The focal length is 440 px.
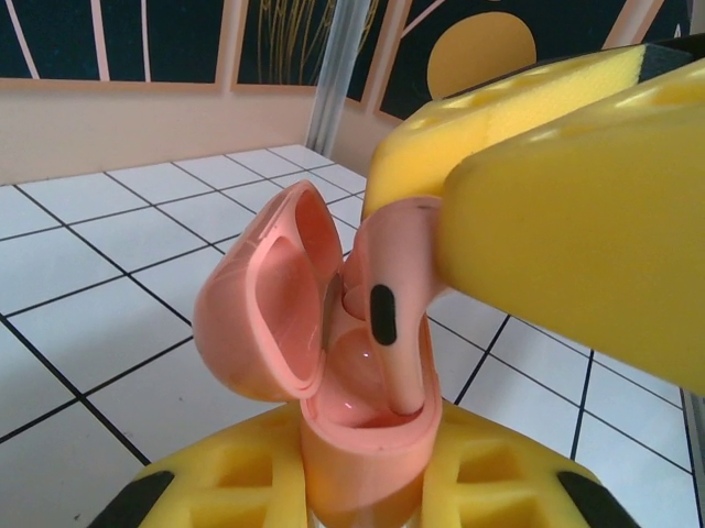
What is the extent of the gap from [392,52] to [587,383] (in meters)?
0.620

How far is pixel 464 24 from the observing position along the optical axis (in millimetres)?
698

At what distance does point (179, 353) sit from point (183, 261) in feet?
0.427

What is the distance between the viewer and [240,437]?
0.070 m

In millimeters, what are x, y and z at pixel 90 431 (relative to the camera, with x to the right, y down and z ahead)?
(-161, 103, 268)

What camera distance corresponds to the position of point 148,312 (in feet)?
1.199

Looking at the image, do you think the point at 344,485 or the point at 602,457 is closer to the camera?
the point at 344,485

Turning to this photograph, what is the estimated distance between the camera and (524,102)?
74mm

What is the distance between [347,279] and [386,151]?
0.096 feet

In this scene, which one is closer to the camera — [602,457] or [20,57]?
[602,457]

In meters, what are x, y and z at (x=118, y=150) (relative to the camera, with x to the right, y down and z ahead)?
(-0.296, -0.149, 0.552)

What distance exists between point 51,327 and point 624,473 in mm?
472

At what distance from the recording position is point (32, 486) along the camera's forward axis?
23.4cm

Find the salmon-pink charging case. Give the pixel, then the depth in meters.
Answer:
[362,439], 0.058 meters

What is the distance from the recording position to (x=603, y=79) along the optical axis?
0.080 meters

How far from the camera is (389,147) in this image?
0.220ft

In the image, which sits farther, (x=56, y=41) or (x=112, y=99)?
(x=112, y=99)

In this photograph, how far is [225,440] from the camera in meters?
0.069
